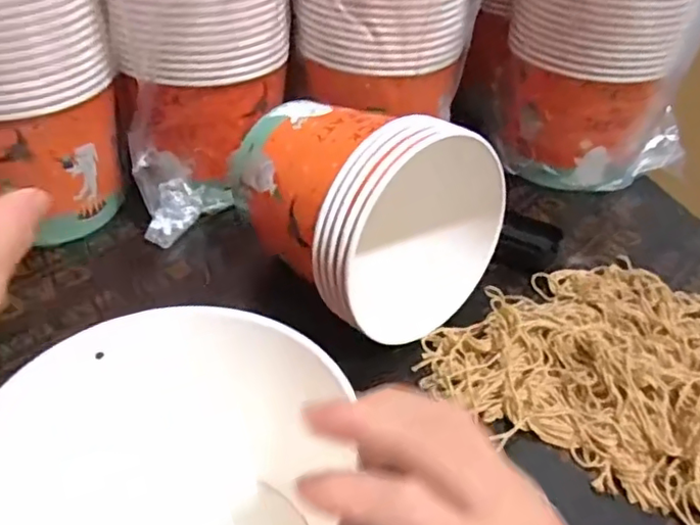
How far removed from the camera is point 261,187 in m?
0.485

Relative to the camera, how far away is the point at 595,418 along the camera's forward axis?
428 millimetres

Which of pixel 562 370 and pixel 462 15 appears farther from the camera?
pixel 462 15

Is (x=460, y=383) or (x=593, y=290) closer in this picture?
(x=460, y=383)

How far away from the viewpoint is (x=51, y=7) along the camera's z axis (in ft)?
1.551

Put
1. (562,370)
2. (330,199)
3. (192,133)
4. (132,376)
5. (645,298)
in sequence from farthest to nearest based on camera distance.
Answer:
(192,133), (645,298), (562,370), (330,199), (132,376)

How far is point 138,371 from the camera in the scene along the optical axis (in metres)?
0.299

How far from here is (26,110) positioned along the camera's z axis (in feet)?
1.612

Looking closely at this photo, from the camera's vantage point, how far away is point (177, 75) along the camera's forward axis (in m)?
0.535

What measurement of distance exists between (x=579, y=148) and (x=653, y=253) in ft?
0.442

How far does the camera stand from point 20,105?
0.487m

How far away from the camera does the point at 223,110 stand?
1.879ft

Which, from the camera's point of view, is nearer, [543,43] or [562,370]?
[562,370]

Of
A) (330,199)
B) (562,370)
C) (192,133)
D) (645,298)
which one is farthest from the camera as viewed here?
(192,133)

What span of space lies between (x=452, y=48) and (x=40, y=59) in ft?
1.190

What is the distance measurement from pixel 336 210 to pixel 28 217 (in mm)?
200

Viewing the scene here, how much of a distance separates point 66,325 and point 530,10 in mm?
513

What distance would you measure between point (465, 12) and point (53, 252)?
44.6 centimetres

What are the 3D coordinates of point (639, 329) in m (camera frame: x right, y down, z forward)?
(0.229, 0.053, 0.491)

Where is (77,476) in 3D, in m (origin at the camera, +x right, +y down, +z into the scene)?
(-0.114, 0.090, 0.262)

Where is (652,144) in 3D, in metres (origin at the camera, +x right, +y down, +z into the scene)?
(0.346, -0.135, 0.708)

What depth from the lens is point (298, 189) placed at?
448 mm

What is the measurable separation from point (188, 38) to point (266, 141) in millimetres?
118
